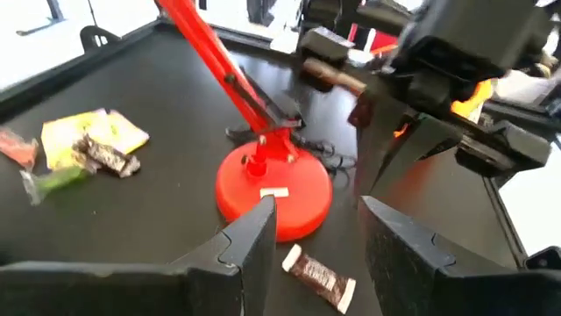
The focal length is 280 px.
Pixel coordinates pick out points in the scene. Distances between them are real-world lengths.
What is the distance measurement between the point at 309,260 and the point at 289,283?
1.39 inches

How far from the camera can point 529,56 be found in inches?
6.06

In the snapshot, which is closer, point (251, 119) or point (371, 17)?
point (251, 119)

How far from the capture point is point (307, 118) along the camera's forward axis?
0.508 m

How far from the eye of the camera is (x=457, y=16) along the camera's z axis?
158mm

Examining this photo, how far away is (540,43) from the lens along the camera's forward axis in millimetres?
148

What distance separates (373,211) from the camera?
0.087 meters

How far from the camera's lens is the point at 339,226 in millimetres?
351

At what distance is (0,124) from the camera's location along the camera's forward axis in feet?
1.245

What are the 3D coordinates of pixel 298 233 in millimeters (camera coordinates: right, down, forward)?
(17, 82, 317)

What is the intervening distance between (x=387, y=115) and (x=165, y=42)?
0.593 metres

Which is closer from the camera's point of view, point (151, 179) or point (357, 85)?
point (357, 85)

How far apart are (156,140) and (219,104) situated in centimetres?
13.4

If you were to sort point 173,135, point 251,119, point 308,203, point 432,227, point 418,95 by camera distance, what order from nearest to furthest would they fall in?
point 418,95, point 251,119, point 308,203, point 432,227, point 173,135

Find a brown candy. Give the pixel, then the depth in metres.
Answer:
(319, 276), 0.299 metres

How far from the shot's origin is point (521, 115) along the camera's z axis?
631 mm

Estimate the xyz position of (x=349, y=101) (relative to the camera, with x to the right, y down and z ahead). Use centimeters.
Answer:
(13.5, -12.1, 57.7)
